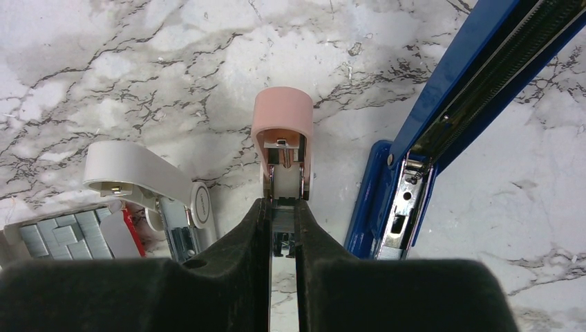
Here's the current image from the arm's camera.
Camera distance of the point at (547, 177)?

6.7 inches, roughly.

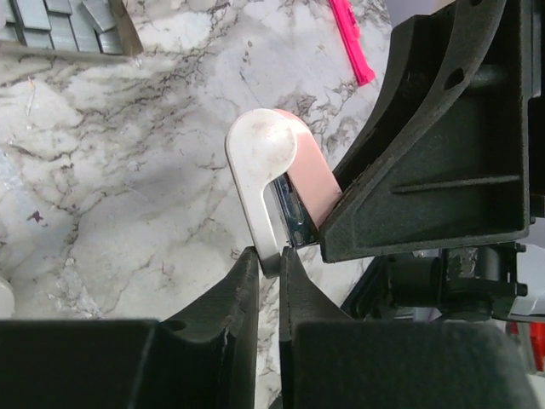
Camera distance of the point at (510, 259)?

14.4 inches, roughly.

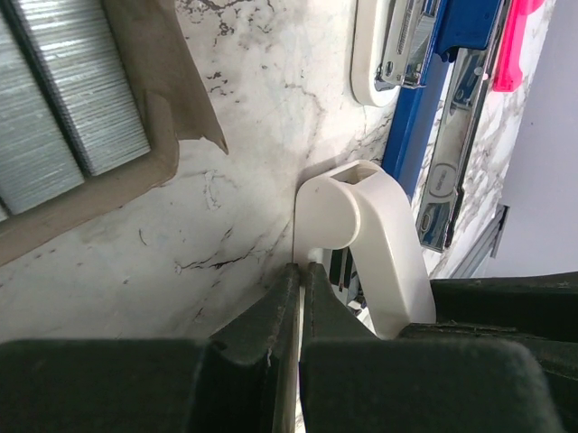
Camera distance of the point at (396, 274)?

5.0 inches, roughly.

